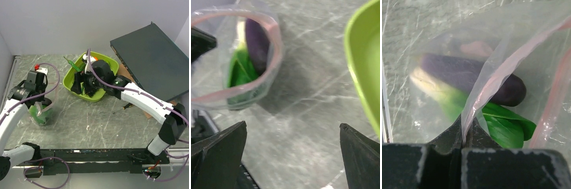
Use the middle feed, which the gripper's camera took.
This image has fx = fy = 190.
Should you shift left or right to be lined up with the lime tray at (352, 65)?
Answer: For the lime tray at (352, 65), it's right.
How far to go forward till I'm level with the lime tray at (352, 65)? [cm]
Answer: 15.3 cm or so.
